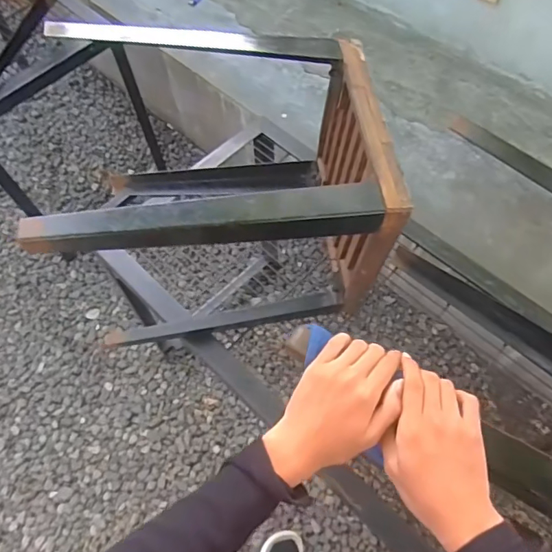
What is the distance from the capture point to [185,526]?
0.392 metres

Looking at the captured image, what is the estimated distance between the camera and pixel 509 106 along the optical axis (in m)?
1.476

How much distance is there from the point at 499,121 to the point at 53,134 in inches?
70.38

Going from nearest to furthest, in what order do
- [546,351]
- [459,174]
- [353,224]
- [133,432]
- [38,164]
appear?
[353,224]
[546,351]
[459,174]
[133,432]
[38,164]

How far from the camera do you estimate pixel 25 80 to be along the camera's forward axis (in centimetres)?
125.3

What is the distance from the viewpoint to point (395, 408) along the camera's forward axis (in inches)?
17.71

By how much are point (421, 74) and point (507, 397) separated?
1.056 m

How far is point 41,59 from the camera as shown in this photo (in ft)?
4.207

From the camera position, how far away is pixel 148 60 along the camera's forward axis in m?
1.853

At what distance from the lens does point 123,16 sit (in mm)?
1729

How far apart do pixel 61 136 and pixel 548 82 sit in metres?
1.890

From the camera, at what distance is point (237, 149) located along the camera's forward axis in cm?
110.1

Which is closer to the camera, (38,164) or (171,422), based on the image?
(171,422)

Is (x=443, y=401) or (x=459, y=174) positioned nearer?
(x=443, y=401)

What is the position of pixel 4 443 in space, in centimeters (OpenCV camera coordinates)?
(-84.2, 52.0, 148.0)

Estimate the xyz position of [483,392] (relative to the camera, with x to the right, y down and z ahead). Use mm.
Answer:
(663, 373, 1529)

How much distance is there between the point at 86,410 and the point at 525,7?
5.962ft

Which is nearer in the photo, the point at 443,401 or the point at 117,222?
the point at 443,401

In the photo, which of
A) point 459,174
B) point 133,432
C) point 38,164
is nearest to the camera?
point 459,174

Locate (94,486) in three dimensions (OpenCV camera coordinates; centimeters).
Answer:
(-53.8, 62.3, 141.4)

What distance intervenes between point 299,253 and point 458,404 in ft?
4.281

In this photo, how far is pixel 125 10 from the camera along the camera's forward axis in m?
1.742

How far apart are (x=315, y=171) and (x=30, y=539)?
50.83 inches
